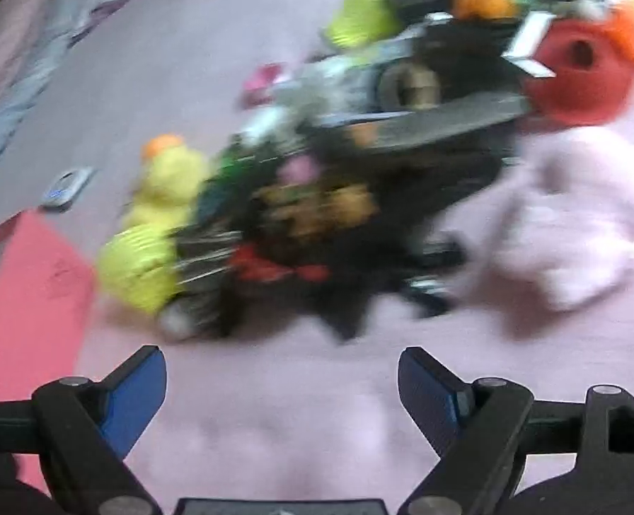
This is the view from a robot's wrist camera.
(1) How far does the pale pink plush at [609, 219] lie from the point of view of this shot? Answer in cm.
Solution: approx. 20.4 centimetres
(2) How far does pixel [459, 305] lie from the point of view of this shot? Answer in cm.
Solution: approx. 26.0 centimetres
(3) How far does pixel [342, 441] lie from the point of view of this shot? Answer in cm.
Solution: approx. 24.7 centimetres
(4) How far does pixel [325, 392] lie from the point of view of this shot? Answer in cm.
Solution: approx. 27.1 centimetres
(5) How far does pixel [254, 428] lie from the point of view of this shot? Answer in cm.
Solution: approx. 27.8 centimetres
